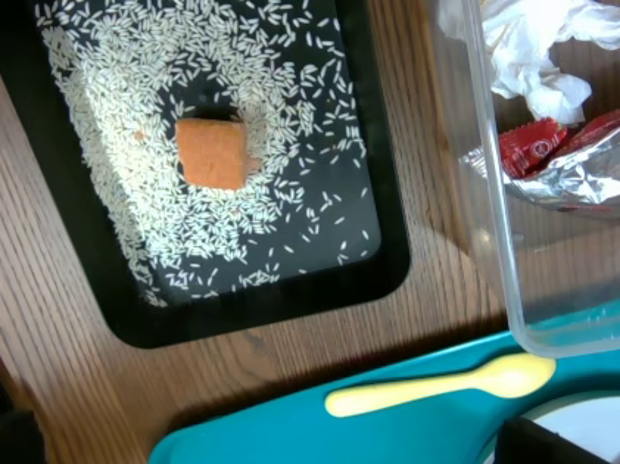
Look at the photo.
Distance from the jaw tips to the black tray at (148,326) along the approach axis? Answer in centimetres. 19 centimetres
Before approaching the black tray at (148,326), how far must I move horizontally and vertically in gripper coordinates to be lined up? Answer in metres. Left 0.08 metres / down 0.10 metres
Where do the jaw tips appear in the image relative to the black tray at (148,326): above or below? Below
